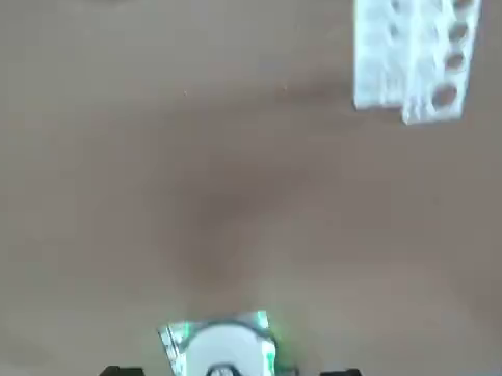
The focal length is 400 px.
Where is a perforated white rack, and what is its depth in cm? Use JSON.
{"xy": [414, 39], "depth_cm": 41.7}
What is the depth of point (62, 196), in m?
0.576
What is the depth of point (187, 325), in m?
0.729
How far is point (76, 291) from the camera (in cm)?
66.6
